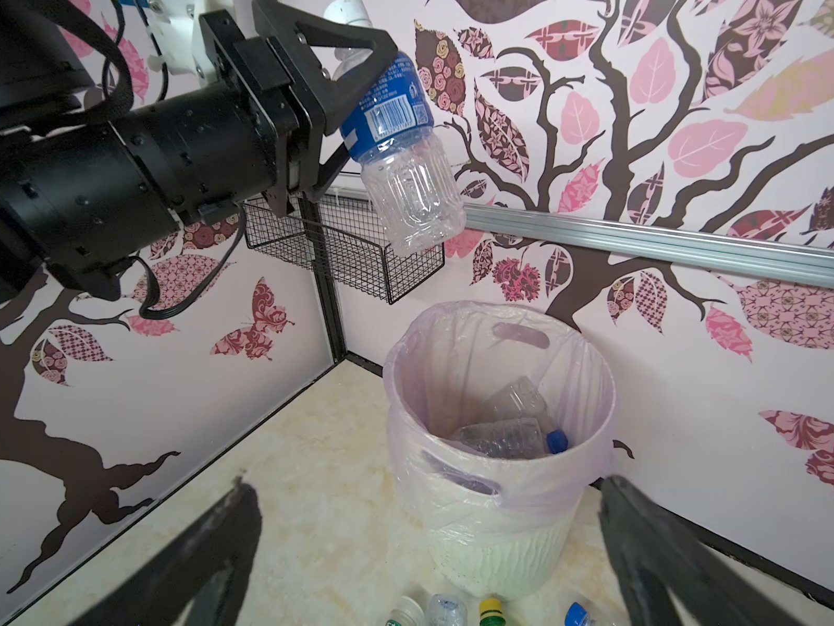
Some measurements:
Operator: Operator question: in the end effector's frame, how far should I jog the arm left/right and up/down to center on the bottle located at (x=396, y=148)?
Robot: left 1.8 centimeters; up 6.5 centimeters
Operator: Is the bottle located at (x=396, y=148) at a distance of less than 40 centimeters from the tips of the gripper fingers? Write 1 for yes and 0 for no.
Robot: 1
